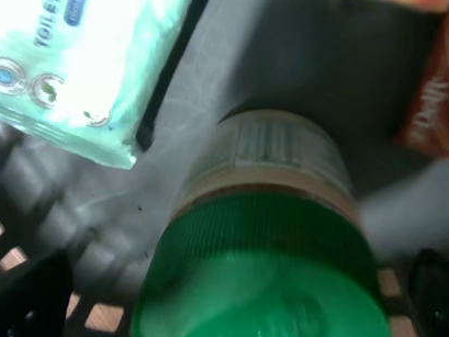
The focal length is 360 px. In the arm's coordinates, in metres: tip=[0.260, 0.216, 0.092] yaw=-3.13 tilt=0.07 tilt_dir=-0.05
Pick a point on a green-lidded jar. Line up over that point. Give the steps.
Green-lidded jar: pixel (262, 272)
Where the gripper would land: (247, 149)
Error right in the image ~ 0.007 m
Error up in the image ~ 0.015 m (measured parallel to the ground, though from here the point appears below the landing spot)
Image right, in the arm's axes = (cos(yaw), sin(yaw)) = (cos(-3.13), sin(-3.13)) = (-1.000, -0.012)
Image up, in the arm's axes = (-sin(yaw), cos(yaw)) = (0.012, -1.000)
Move = error right * image right + error up * image up = 0.007 * (-1.000, -0.012) + 0.015 * (0.012, -1.000) = (-0.007, -0.015) m
Target = tip + move = (0.260, 0.216) + (-0.007, -0.015) = (0.253, 0.201) m
Distance to move = sqrt((-0.007)**2 + (-0.015)**2) = 0.017 m
Lined up before moving (within 0.02 m)? 0.017 < 0.02, so yes
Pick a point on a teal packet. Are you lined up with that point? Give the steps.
Teal packet: pixel (75, 8)
Where the gripper would land: (247, 149)
Error right in the image ~ -0.055 m
Error up in the image ~ 0.061 m
Image right, in the arm's axes = (cos(yaw), sin(yaw)) = (cos(-3.13), sin(-3.13)) = (-1.000, -0.012)
Image up, in the arm's axes = (-sin(yaw), cos(yaw)) = (0.012, -1.000)
Move = error right * image right + error up * image up = -0.055 * (-1.000, -0.012) + 0.061 * (0.012, -1.000) = (0.056, -0.060) m
Target = tip + move = (0.260, 0.216) + (0.056, -0.060) = (0.316, 0.156) m
Distance to move = sqrt(0.056**2 + (-0.060)**2) = 0.082 m
Lined up (within 0.02 m)? 0.082 >= 0.02, so no
